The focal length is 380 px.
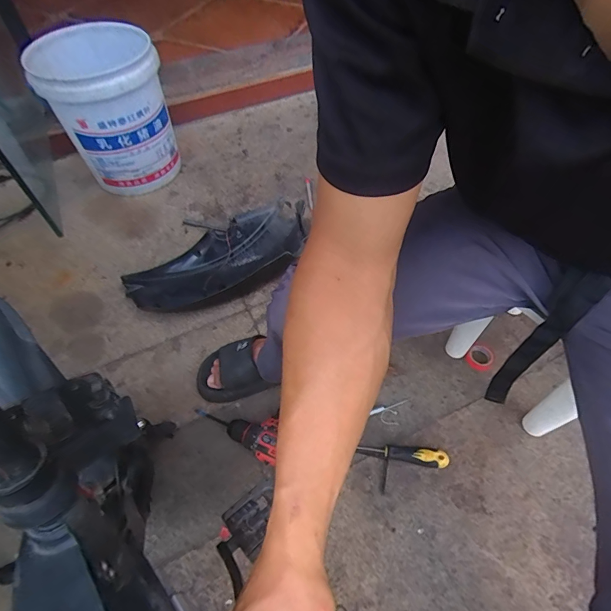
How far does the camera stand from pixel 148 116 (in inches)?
37.78

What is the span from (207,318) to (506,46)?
2.535ft

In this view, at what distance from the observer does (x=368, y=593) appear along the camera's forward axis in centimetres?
58.4

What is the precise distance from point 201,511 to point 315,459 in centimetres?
47.9

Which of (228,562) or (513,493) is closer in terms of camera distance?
(228,562)

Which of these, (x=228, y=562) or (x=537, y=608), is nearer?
(x=228, y=562)

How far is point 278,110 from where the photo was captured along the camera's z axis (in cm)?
132.2

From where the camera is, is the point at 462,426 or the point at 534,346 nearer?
the point at 534,346

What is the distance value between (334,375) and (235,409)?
0.516m

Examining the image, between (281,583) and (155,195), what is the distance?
1046mm

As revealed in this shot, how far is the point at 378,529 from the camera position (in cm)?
63.5

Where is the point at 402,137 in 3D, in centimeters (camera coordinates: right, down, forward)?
(5.7, -9.9, 22.5)

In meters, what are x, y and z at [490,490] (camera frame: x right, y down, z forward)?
(0.320, 0.319, 0.662)

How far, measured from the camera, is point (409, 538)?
0.628 meters

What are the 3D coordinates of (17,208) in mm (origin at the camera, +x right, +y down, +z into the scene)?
(-766, -257, 1021)

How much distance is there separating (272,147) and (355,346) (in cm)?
108.8

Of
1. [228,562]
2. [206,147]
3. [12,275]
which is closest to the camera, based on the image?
[228,562]

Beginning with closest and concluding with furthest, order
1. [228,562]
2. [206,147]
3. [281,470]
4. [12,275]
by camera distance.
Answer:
1. [281,470]
2. [228,562]
3. [12,275]
4. [206,147]

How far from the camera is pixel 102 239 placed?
975 millimetres

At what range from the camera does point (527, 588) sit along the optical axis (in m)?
0.586

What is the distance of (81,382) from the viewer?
34.0 cm

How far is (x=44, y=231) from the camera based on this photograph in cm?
101.6

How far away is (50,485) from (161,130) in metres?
0.976
